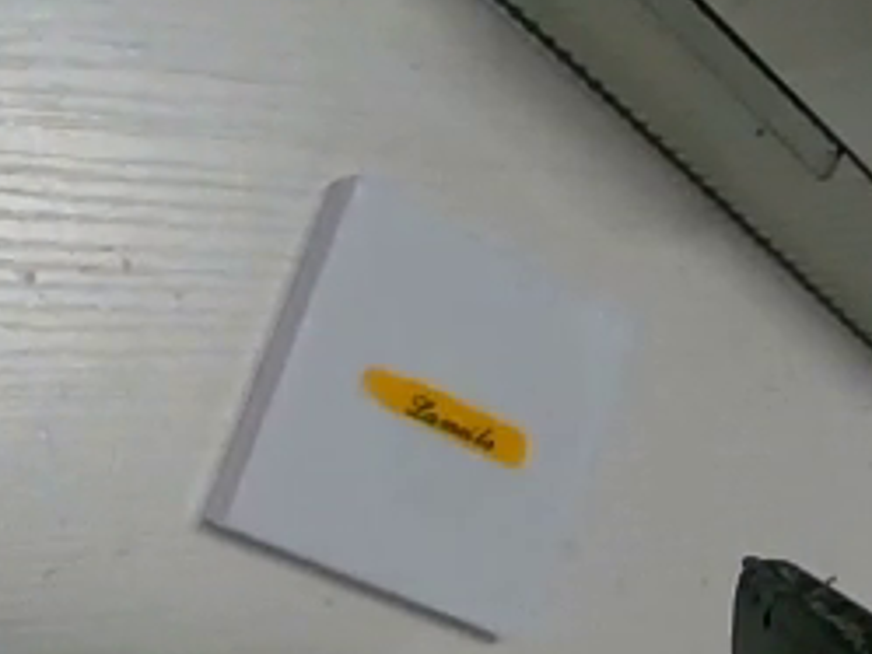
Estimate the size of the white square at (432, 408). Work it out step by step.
True size ≈ 7.8 cm
Endpoints: (364, 580), (496, 249)
Size in pixels = sqrt((496 - 364)^2 + (580 - 249)^2) = 356 px
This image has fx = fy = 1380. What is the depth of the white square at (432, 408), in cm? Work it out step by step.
Distance from the camera = focal length * true size / size in pixels = 1380 * 7.8 / 356 = 30.2 cm
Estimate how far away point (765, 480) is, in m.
0.34
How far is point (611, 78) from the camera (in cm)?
30.5
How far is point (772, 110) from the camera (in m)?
0.28
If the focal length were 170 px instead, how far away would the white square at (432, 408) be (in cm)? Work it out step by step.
Distance from the camera = focal length * true size / size in pixels = 170 * 7.8 / 356 = 3.7 cm
